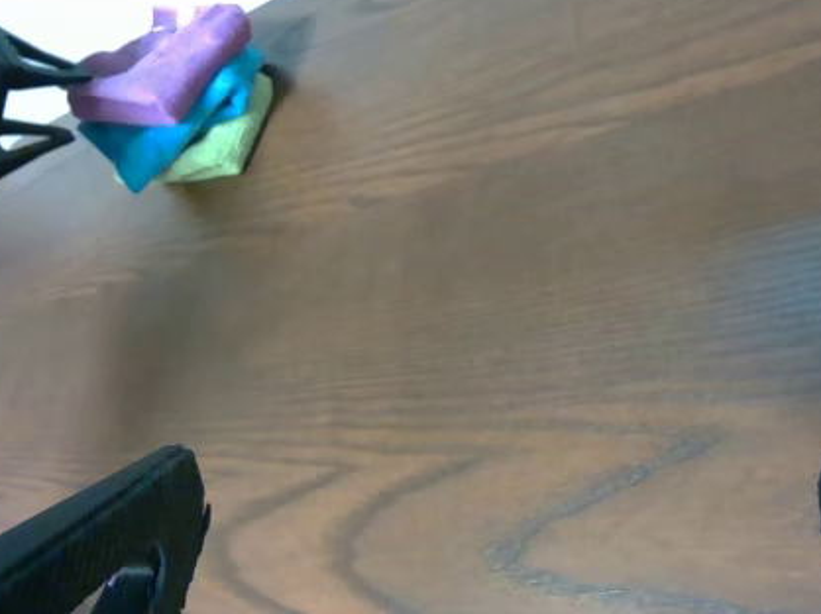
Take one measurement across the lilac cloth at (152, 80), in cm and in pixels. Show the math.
Physical size: about 15.4 cm
Opposite edges: (75, 114), (248, 40)
Size in the image = sqrt((248 - 75)^2 + (114 - 40)^2) = 188 px
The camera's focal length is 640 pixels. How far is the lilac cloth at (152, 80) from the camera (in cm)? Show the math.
Depth = focal length * physical size / size in the image = 640 * 15.4 / 188 = 52.4 cm
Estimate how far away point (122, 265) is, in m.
0.587
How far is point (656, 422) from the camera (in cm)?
27.2
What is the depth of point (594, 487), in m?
0.273
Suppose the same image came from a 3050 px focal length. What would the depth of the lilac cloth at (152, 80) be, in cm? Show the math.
Depth = focal length * physical size / size in the image = 3050 * 15.4 / 188 = 249.8 cm
